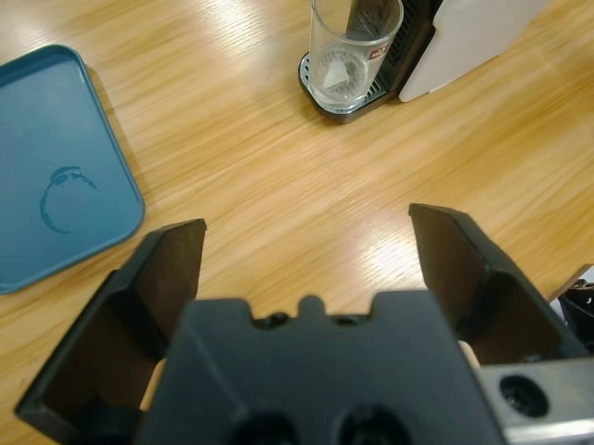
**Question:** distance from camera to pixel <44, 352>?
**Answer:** 9.8 inches

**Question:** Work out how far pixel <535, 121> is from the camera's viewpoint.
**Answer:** 13.1 inches

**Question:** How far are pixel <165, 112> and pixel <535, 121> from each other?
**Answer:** 17.1 inches

